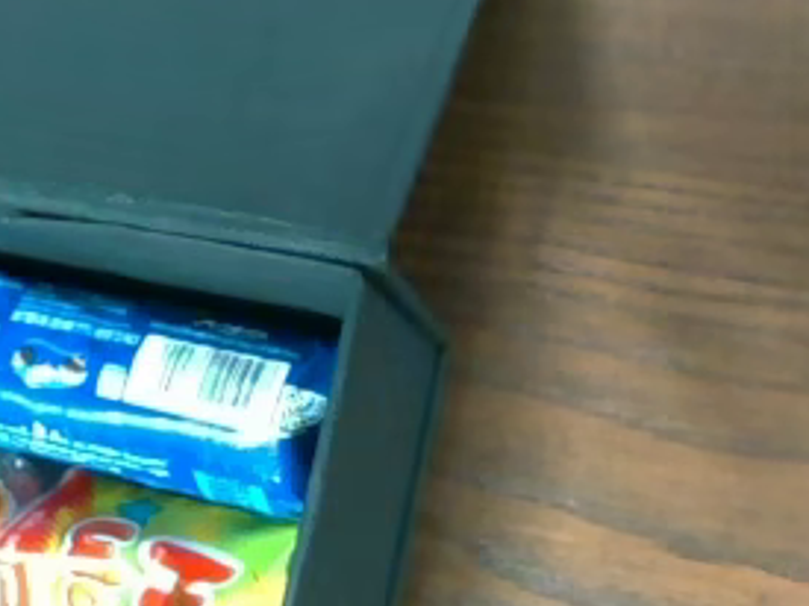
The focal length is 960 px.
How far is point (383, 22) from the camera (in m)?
0.206
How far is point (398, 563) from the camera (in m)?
0.230
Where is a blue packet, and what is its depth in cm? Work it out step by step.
Pixel: (160, 395)
Opposite edges: (28, 454), (66, 290)
Size in pixels = √((66 − 28)² + (454 − 290)²) = 168 px
Actual size ≈ 4.0 cm
Distance = focal length × actual size ÷ size in pixels = 960 × 4.0 ÷ 168 = 22.9 cm
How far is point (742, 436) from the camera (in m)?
0.228
